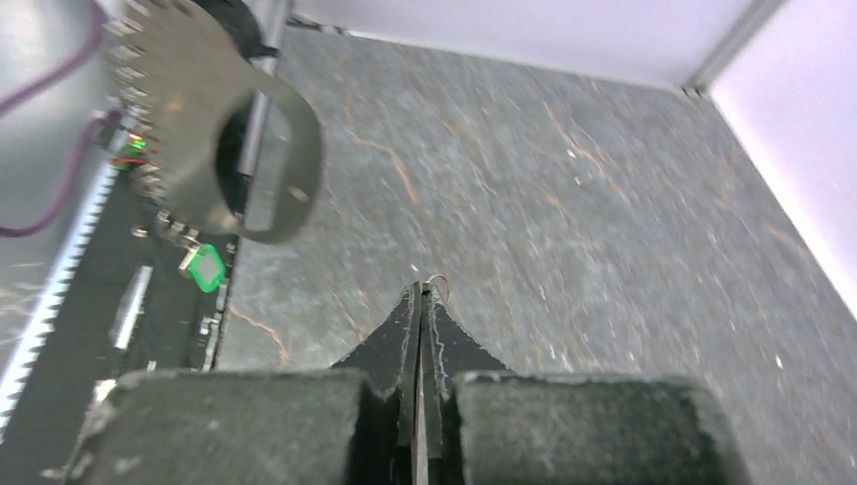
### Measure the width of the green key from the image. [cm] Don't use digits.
Four centimetres.

